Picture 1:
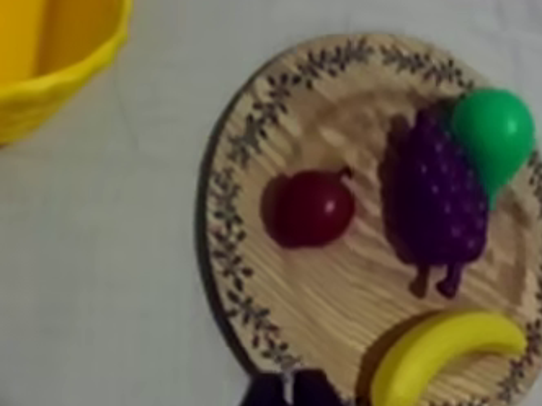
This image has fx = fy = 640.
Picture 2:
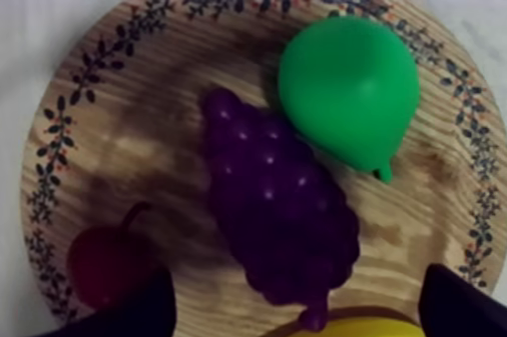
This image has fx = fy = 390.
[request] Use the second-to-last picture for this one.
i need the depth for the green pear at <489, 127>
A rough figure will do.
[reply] Estimated at 44 cm.
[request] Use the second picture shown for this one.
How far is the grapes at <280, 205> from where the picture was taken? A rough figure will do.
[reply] That's 18 cm.
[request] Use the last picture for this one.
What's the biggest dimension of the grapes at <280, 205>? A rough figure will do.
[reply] I'd put the grapes at <280, 205> at 12 cm.
